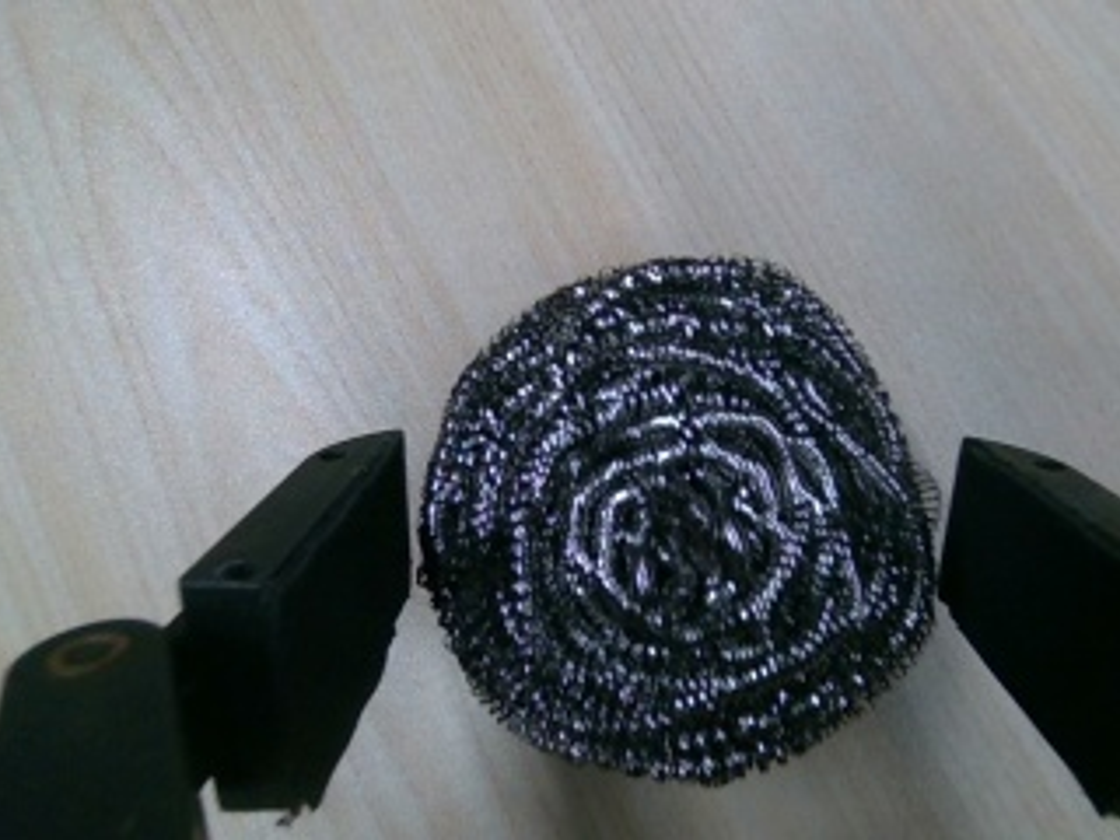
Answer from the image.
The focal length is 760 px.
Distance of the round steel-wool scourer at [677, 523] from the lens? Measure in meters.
Approx. 0.078 m
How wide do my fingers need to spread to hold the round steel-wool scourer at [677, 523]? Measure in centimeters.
Approx. 5.4 cm
